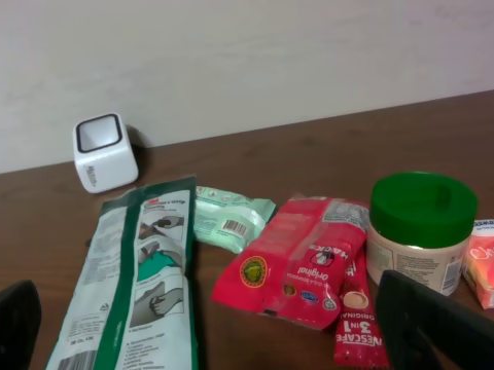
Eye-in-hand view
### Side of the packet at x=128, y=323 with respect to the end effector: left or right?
Left.

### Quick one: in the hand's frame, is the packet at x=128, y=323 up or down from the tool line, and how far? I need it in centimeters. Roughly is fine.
Down 15 cm.

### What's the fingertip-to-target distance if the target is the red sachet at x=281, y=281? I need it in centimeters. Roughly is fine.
~19 cm.

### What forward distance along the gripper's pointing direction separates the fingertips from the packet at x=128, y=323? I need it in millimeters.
~134 mm.

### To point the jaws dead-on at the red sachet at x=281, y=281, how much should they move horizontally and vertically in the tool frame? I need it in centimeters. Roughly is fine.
Right 6 cm, down 11 cm.

